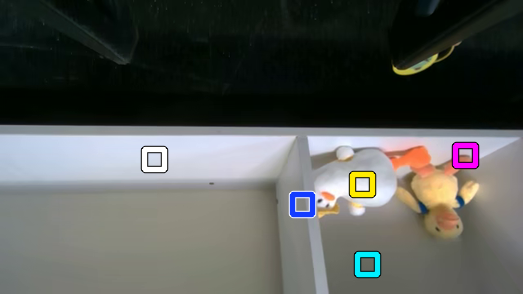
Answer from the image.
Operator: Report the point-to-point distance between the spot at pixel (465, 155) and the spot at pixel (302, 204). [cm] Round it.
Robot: around 28 cm
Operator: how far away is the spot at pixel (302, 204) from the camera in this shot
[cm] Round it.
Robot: around 30 cm
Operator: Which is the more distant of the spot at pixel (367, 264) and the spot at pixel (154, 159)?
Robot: the spot at pixel (367, 264)
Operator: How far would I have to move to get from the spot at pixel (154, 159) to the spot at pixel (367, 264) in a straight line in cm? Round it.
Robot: around 35 cm
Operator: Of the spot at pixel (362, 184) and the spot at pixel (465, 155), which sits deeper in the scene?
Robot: the spot at pixel (465, 155)
